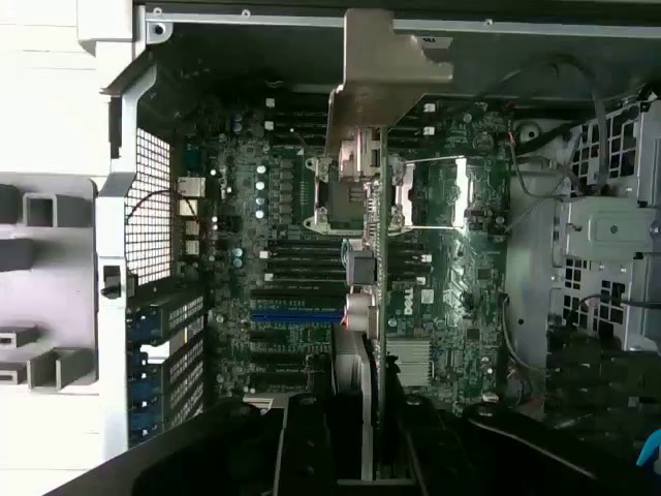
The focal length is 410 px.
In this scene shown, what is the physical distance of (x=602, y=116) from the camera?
0.975 feet

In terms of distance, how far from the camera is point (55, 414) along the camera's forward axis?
411 millimetres

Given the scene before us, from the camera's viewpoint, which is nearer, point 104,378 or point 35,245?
point 104,378

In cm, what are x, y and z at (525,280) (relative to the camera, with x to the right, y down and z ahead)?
(19.5, 2.7, 40.2)

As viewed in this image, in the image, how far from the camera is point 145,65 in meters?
0.240

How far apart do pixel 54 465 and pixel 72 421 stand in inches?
1.95

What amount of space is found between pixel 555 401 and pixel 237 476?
32.7 centimetres

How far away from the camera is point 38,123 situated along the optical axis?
394 millimetres

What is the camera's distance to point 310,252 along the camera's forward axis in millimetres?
382

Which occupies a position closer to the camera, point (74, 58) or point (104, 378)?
point (104, 378)

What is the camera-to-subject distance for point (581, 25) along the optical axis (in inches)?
9.27

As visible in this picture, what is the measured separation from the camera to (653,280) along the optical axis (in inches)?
12.34

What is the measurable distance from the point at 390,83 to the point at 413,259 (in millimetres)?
299

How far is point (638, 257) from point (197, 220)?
14.17 inches

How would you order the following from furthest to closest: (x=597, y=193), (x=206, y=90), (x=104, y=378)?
(x=206, y=90)
(x=597, y=193)
(x=104, y=378)

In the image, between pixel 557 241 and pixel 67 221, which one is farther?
pixel 557 241

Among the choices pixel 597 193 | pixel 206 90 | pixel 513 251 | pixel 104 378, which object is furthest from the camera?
pixel 513 251

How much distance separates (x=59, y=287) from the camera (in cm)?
39.9

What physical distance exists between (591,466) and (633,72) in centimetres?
34.3

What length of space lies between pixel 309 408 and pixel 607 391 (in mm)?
319

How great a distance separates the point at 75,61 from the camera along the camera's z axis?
1.278ft

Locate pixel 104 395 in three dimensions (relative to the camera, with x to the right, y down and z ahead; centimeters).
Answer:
(-13.4, 8.5, 24.0)

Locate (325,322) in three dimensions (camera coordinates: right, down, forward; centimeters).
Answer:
(-0.3, 6.6, 38.8)
